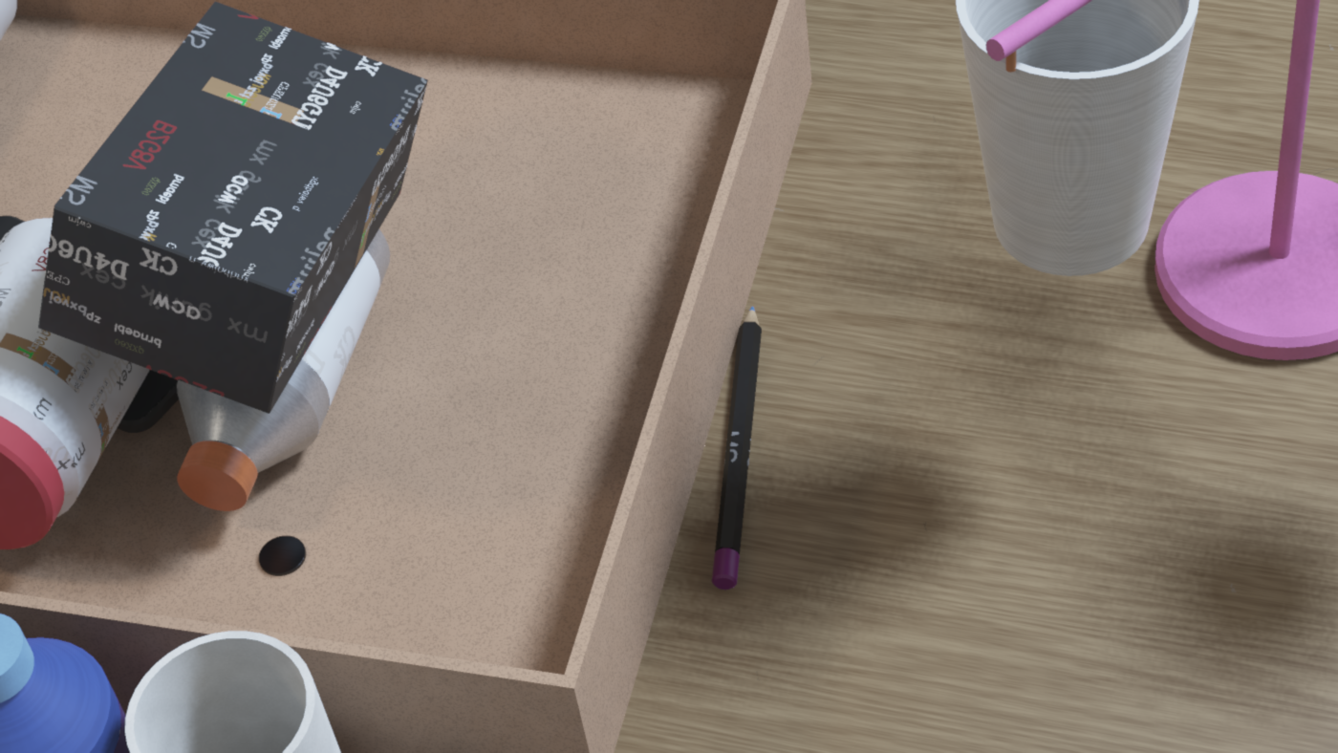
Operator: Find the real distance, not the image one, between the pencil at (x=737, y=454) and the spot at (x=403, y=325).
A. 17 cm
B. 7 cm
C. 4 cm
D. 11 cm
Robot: A
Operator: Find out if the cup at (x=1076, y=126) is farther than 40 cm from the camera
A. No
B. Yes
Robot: B
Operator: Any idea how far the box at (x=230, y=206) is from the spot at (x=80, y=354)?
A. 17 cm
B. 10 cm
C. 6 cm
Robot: B
